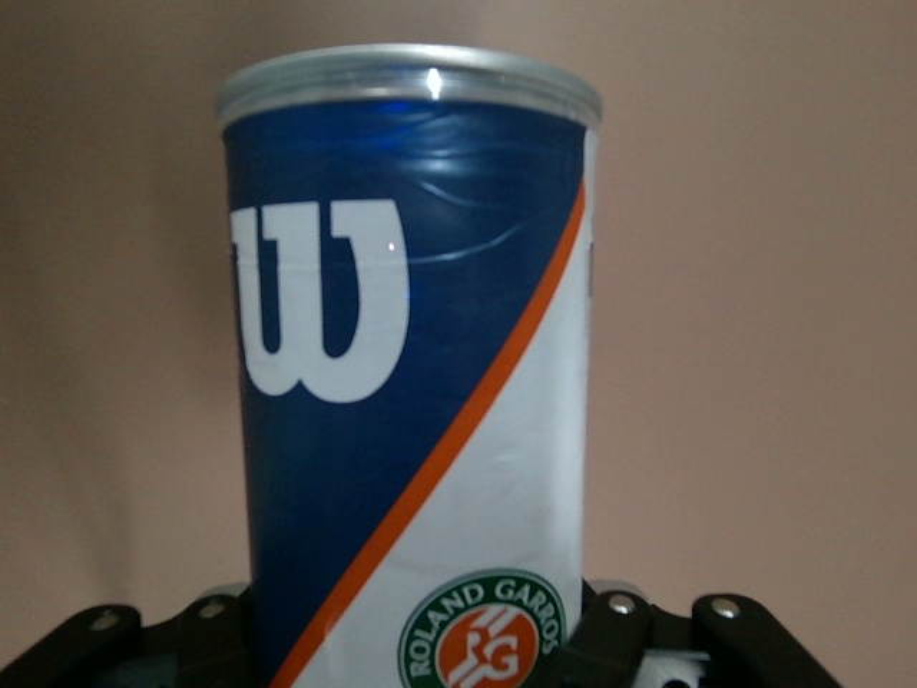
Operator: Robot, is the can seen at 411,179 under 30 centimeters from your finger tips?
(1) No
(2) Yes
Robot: (2)
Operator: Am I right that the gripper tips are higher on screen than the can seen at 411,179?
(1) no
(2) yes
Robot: (1)
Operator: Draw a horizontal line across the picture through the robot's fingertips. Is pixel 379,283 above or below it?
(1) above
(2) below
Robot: (1)
